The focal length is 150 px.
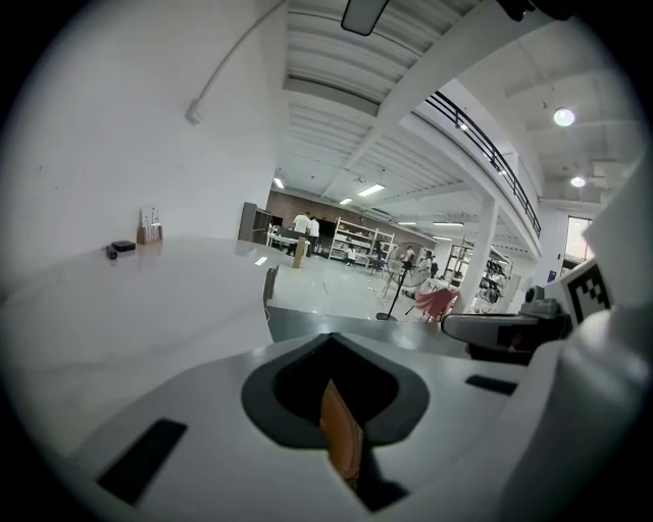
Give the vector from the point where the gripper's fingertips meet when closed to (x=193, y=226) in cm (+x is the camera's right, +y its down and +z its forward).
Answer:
(-72.6, -23.2, 56.0)

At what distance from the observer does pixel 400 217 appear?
4.44 metres

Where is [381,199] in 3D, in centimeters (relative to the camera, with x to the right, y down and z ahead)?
(157.0, -175.2, 413.8)

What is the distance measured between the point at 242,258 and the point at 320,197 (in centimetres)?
423.0

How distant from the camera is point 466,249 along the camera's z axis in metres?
3.84

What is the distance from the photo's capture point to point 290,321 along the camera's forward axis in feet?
4.61

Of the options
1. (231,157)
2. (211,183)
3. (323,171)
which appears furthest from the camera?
(323,171)

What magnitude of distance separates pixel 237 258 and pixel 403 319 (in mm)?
2853

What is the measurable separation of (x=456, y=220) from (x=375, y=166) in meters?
2.93

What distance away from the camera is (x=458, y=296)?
2.23 m

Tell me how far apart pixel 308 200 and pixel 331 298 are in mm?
3094

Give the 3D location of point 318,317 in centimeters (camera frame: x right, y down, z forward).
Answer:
(-8.4, 63.0, 161.5)

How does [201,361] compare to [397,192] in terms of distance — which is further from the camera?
[397,192]

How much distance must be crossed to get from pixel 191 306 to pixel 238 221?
1307 millimetres

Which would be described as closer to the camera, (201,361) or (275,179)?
(201,361)

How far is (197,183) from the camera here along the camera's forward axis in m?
0.60

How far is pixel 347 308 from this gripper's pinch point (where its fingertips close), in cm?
238.3

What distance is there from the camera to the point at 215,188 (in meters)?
0.78

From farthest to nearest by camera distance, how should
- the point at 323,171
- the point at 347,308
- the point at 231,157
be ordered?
the point at 323,171
the point at 347,308
the point at 231,157

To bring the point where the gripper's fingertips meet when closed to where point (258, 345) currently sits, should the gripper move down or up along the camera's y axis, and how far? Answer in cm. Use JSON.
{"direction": "down", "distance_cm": 7.0}

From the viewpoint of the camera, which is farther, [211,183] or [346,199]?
[346,199]

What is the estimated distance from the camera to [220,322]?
21.0cm

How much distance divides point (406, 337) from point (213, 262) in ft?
6.71

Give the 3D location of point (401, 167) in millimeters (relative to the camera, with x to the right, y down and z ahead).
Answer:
(1443, -1783, 2542)

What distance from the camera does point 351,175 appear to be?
11.207 ft

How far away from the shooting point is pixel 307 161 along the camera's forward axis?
3.21 meters

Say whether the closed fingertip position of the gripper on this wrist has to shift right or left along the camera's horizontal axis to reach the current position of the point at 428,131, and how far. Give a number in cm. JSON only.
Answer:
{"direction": "right", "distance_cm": 121.6}
